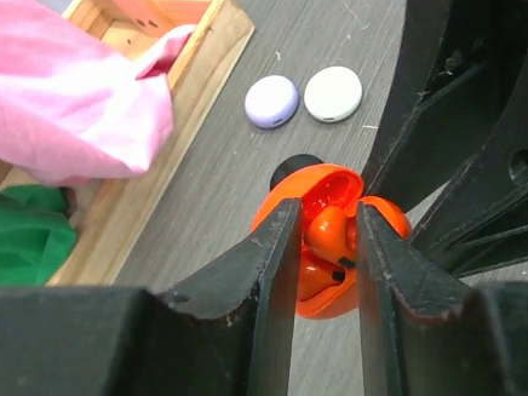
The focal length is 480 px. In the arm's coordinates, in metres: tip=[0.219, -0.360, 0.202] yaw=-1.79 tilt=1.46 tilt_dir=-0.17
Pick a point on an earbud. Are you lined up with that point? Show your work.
Earbud: at (326, 237)
Going straight down, the gripper lands at: (326, 210)
Gap right in the image ≈ 0.000 m
Gap up in the image ≈ -0.010 m
Image right, in the arm's axes = (cos(yaw), sin(yaw)) = (cos(-1.79), sin(-1.79)) = (-0.217, -0.976)
Image up, in the arm's axes = (-sin(yaw), cos(yaw)) = (0.976, -0.217)
Move = gap right · image right + gap up · image up = 0.000 · (-0.217, -0.976) + (-0.010) · (0.976, -0.217) = (-0.010, 0.002) m
Goal = tip + move = (0.219, -0.360) + (-0.010, 0.002) = (0.209, -0.358) m
Distance to move = √((-0.010)² + 0.002²) = 0.010 m
Lined up (within 0.02 m)? 0.010 < 0.02, so yes
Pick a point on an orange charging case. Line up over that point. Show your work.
Orange charging case: at (321, 184)
Going straight down, the gripper lands at: (326, 210)
Gap right in the image ≈ 0.000 m
Gap up in the image ≈ 0.006 m
Image right, in the arm's axes = (cos(yaw), sin(yaw)) = (cos(-1.79), sin(-1.79)) = (-0.217, -0.976)
Image up, in the arm's axes = (-sin(yaw), cos(yaw)) = (0.976, -0.217)
Move = gap right · image right + gap up · image up = 0.000 · (-0.217, -0.976) + 0.006 · (0.976, -0.217) = (0.006, -0.001) m
Goal = tip + move = (0.219, -0.360) + (0.006, -0.001) = (0.225, -0.361) m
Distance to move = √(0.006² + (-0.001)²) = 0.006 m
Lined up to begin with (within 0.02 m)? 0.006 < 0.02, so yes
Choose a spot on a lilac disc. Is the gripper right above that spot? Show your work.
Lilac disc: at (273, 98)
Going straight down, the gripper lands at: (326, 210)
Gap right in the image ≈ -0.113 m
Gap up in the image ≈ 0.193 m
Image right, in the arm's axes = (cos(yaw), sin(yaw)) = (cos(-1.79), sin(-1.79)) = (-0.217, -0.976)
Image up, in the arm's axes = (-sin(yaw), cos(yaw)) = (0.976, -0.217)
Move = gap right · image right + gap up · image up = -0.113 · (-0.217, -0.976) + 0.193 · (0.976, -0.217) = (0.213, 0.068) m
Goal = tip + move = (0.219, -0.360) + (0.213, 0.068) = (0.432, -0.292) m
Distance to move = √(0.213² + 0.068²) = 0.224 m
Lined up (within 0.02 m)? 0.224 ≥ 0.02, so no
